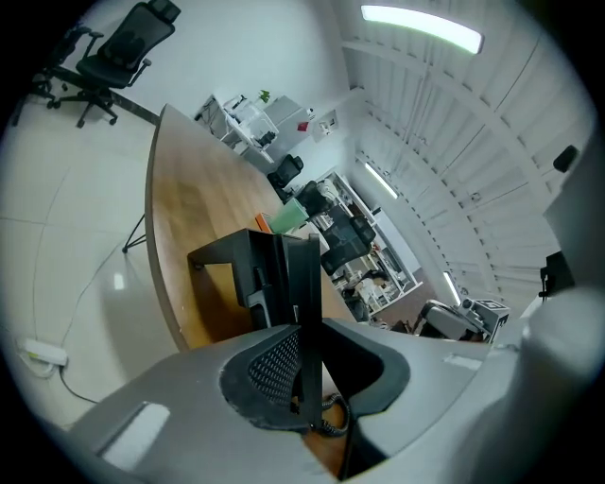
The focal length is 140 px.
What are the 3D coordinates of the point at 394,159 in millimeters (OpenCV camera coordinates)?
(1820, -1725, 2338)

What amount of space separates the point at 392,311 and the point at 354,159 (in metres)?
4.132

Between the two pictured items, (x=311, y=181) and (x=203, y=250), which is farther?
(x=311, y=181)

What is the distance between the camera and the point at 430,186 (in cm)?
189.7

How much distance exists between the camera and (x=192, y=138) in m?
0.258

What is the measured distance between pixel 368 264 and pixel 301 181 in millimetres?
2523

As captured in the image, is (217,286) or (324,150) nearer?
(217,286)

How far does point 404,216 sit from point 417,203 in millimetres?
644

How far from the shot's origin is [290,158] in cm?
225.7

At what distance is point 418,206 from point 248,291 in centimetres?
357.0

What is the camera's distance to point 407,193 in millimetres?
2615

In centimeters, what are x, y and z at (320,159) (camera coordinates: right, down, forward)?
(36.6, -189.7, 287.2)

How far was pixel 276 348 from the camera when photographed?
0.248 ft

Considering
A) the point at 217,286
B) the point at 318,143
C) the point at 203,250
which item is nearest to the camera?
the point at 203,250

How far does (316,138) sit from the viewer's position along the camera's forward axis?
225.3 cm

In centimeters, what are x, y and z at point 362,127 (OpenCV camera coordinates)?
(126.6, -256.6, 245.6)

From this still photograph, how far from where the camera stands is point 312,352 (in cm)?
8.5

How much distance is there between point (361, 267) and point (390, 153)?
8.372 feet

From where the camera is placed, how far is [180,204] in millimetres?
158

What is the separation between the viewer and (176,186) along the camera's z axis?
0.535 feet

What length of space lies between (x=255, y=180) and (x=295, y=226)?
0.329 meters

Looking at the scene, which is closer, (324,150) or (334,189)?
(334,189)

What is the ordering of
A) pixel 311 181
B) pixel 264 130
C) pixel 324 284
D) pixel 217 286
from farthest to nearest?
1. pixel 311 181
2. pixel 264 130
3. pixel 324 284
4. pixel 217 286
